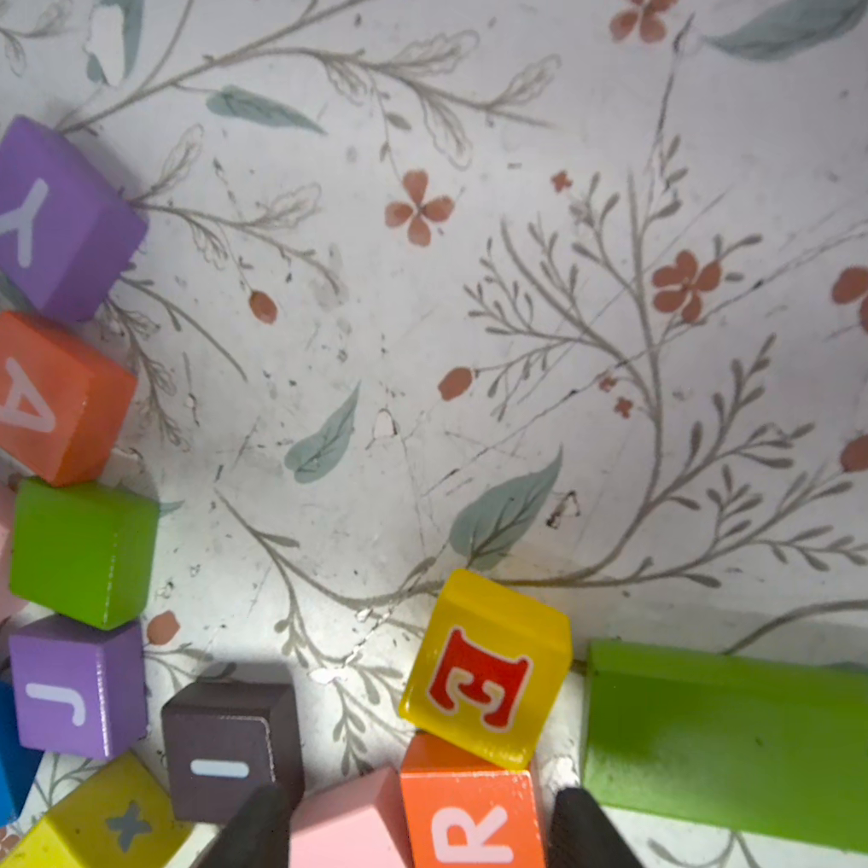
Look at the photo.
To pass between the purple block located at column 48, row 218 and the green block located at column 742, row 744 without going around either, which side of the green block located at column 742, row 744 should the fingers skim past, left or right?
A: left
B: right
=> A
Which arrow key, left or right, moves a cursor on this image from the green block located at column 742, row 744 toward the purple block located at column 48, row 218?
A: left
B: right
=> A
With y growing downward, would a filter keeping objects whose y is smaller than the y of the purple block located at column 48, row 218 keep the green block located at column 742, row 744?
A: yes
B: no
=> B
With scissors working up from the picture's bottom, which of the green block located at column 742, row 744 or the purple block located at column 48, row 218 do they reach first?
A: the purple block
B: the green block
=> B
